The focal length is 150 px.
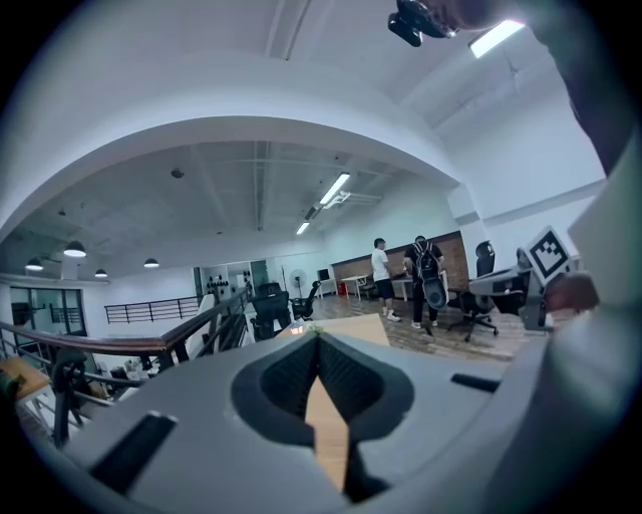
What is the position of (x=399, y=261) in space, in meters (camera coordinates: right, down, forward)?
(2.036, 0.119, 3.564)

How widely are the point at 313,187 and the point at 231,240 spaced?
3527 millimetres

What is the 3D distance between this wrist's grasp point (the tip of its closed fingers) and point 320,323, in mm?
1268

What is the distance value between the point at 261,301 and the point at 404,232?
336.9 centimetres

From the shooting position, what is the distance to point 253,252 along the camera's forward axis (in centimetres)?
527.7

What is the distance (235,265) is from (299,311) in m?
3.534

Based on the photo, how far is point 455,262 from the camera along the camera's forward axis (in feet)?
7.755

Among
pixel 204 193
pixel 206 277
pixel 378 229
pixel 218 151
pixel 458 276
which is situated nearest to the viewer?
pixel 218 151

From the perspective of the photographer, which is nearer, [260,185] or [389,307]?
[389,307]

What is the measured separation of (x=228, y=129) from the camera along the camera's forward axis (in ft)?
2.244

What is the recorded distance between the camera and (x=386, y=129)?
1137 millimetres

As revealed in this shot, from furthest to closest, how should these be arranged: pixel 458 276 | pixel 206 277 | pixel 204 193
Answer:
1. pixel 206 277
2. pixel 204 193
3. pixel 458 276

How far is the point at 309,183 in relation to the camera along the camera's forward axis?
11.848 feet

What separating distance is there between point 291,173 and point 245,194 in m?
1.414

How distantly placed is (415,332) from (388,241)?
8.186ft

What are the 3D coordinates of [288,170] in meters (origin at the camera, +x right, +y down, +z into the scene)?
(-0.662, -1.867, 2.964)

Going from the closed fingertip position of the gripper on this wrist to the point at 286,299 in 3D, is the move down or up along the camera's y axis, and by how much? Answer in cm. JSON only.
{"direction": "down", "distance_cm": 54.5}

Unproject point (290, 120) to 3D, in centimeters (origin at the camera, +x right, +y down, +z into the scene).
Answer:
(-18.1, -85.8, 75.6)

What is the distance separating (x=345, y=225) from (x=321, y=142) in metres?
4.542

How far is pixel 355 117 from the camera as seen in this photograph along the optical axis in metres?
0.979

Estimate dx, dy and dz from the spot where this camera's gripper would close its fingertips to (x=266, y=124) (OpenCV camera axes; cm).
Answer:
(-34.0, -88.4, 63.6)

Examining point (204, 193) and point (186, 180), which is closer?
point (186, 180)

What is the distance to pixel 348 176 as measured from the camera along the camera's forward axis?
2.629m

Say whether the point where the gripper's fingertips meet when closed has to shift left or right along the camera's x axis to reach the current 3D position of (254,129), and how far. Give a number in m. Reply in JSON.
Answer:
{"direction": "left", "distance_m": 0.420}

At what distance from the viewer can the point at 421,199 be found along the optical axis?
2753mm

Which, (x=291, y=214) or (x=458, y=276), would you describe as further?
(x=291, y=214)

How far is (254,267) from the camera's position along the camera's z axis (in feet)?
17.325
